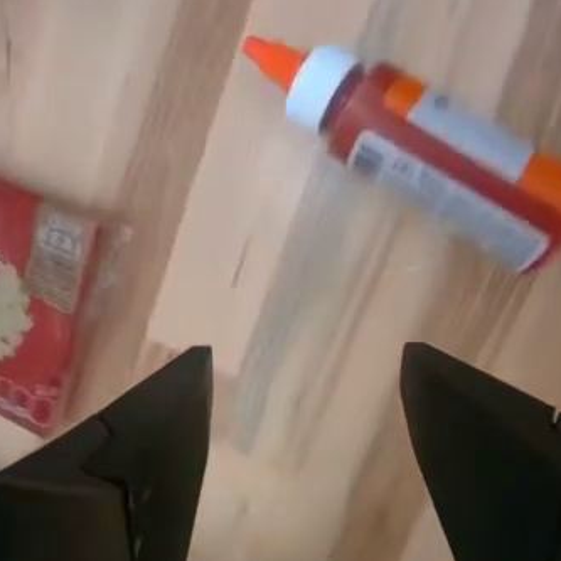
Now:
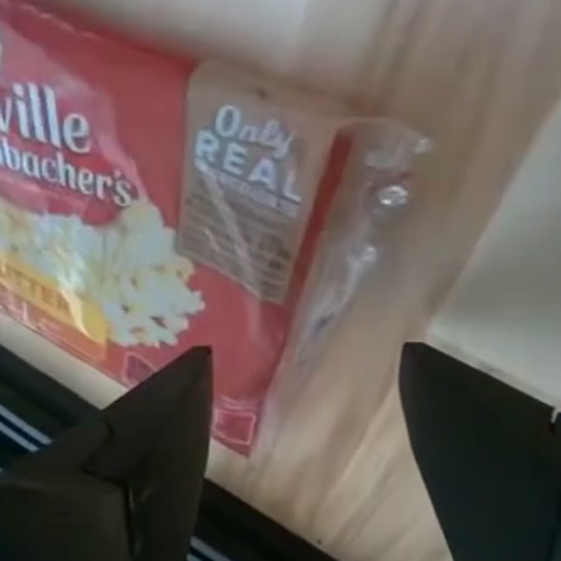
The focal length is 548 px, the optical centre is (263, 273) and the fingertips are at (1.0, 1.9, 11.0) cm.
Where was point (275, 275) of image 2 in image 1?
[70, 297]
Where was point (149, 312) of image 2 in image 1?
out of view
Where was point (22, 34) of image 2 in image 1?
out of view
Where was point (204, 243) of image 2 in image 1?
[37, 285]
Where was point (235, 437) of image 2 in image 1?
[41, 421]
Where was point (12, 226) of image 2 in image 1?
out of view
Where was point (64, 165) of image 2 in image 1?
out of view
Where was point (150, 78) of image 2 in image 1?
[23, 203]
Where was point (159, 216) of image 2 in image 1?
[15, 273]
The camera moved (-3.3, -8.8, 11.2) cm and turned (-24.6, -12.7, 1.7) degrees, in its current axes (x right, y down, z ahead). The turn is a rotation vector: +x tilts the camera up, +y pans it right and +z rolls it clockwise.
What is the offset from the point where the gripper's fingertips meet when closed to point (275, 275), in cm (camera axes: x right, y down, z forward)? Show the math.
In image 1: (70, 297)
Lens distortion: small
Corrected for the turn = (70, 297) rotated by (24.6, 12.7, -1.7) degrees = (188, 59)
Disparity in y = 59 - 275 = -216 px
Pixels from centre = 59 - 273 = -214 px
Depth = (focal length × move down - pixels from centre × move ahead) / disparity = (548 × (-8.8) - (-214) × 11.2) / (-216) = (-4822.4 - (-2396.8)) / (-216) = -2425.6 / (-216) = 11.2 cm
Right of the camera = (x - centre x) × depth / focal length = (275 - 263) × 11.2 / 548 = 0.2 cm
Down from the camera = (y - centre y) × depth / focal length = (275 - 273) × 11.2 / 548 = 0.0 cm
From the fingertips = (right, down, depth) - fingertips = (0.2, 0.0, 11.2) - (1.0, 1.9, 11.0) = (-0.8, -1.9, 0.2) cm
Would the fingertips close on that exact spot? maybe
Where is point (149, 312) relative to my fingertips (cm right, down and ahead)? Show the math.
In image 1: out of view, so can't triangulate
Depth by eye ≈ 13.9 cm
Right of the camera = (x - centre x) × depth / focal length = (149 - 263) × 13.9 / 548 = -2.9 cm
Down from the camera = (y - centre y) × depth / focal length = (312 - 273) × 13.9 / 548 = 1.0 cm
From the fingertips = (right, down, depth) - fingertips = (-2.9, 1.0, 13.9) - (1.0, 1.9, 11.0) = (-3.9, -0.9, 2.9) cm
Would the fingertips close on that exact spot? no
